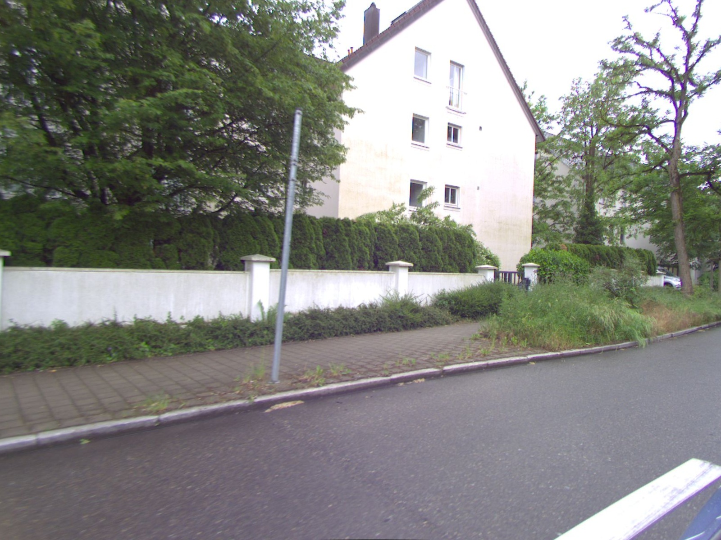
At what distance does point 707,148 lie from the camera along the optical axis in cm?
1539

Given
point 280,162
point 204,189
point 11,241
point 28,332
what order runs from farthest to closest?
point 280,162, point 204,189, point 11,241, point 28,332

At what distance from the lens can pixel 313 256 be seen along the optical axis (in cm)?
988

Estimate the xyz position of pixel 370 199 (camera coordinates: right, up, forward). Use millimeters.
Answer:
(398, 2647, 17328)

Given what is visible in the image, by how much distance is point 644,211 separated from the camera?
17.5m

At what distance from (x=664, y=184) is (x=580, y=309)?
10.9 meters

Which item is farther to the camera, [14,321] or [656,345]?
[656,345]

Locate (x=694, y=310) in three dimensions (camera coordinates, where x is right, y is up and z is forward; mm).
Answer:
(8648, -1014, 11287)

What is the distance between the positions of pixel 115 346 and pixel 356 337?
3990 mm

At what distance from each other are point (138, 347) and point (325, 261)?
4.45 m

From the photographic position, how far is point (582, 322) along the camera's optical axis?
341 inches

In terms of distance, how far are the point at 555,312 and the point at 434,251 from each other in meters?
4.68

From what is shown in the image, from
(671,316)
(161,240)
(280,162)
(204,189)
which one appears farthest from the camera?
(671,316)

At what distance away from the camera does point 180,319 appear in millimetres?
7743

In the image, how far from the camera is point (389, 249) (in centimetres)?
1142

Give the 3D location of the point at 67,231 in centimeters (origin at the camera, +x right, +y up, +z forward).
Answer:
(-446, 57, 698)

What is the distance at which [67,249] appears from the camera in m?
7.01

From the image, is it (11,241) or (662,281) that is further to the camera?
(662,281)

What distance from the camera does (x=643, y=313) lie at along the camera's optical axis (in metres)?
9.79

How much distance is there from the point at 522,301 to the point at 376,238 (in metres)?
4.09

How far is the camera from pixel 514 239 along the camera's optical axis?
72.3 feet

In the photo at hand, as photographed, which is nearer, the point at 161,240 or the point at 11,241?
the point at 11,241

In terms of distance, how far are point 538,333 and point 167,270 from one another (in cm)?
657
